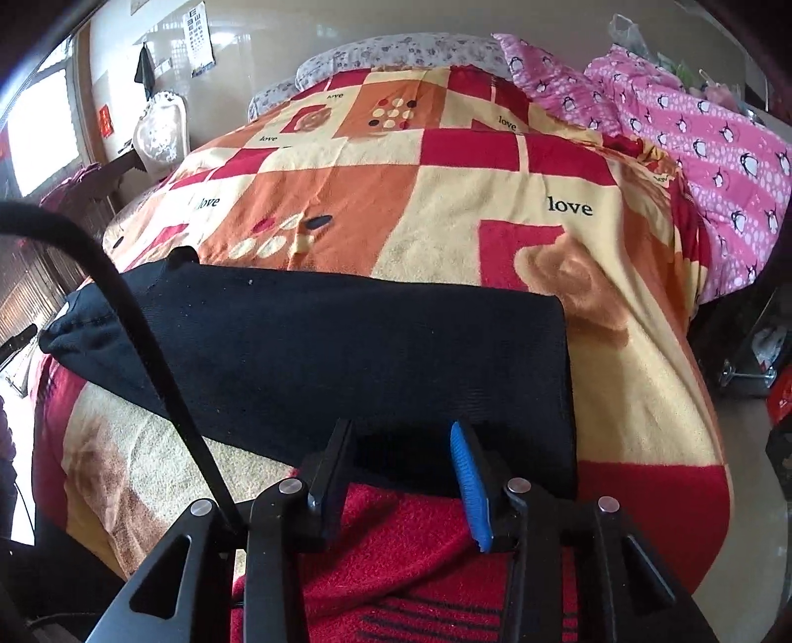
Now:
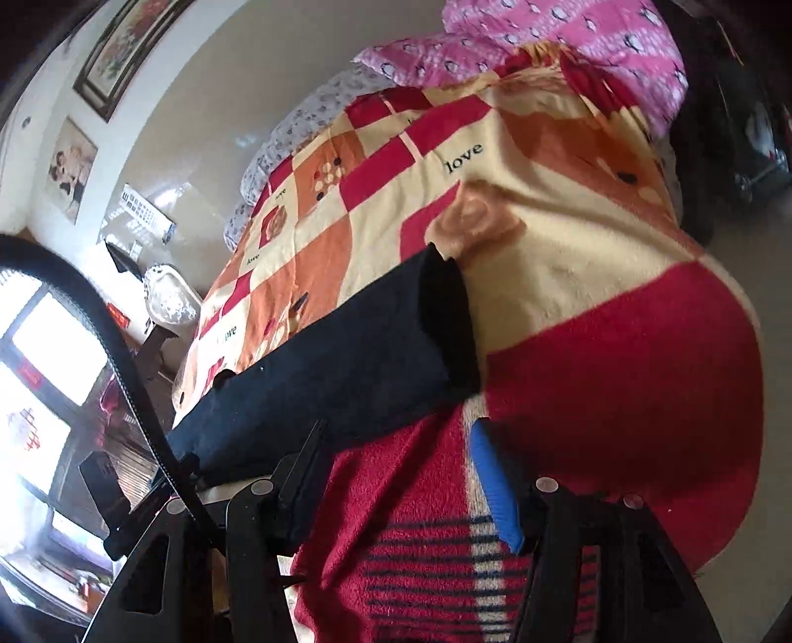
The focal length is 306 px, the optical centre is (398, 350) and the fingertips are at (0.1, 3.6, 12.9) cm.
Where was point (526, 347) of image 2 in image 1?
[610, 472]
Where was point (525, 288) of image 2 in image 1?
[620, 408]
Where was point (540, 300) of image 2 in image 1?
[629, 431]
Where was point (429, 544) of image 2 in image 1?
[459, 625]
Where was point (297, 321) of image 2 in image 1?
[308, 243]
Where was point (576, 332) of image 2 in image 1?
[647, 481]
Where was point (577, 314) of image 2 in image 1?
[651, 464]
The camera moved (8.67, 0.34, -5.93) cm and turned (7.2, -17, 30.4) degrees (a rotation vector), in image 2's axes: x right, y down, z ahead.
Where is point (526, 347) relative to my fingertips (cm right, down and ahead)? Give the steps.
Same point in image 1: (610, 472)
Lens distortion: too large to triangulate
Depth ≈ 12.9 cm
Right of the camera ≈ 5.7 cm
Down from the camera ≈ -0.1 cm
From the fingertips = (right, down, depth) − fingertips = (5.7, -0.1, 12.9) − (0.1, 3.6, 12.9) = (5.6, -3.7, 0.0) cm
Between the fingers? no
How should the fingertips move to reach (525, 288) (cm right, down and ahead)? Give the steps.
Same point in image 1: (620, 408)
Lens distortion: too large to triangulate
Depth ≈ 14.8 cm
Right of the camera ≈ 6.6 cm
Down from the camera ≈ -3.2 cm
From the fingertips = (right, down, depth) − fingertips = (6.6, -3.2, 14.8) − (0.1, 3.6, 12.9) = (6.5, -6.8, 1.9) cm
Between the fingers? no
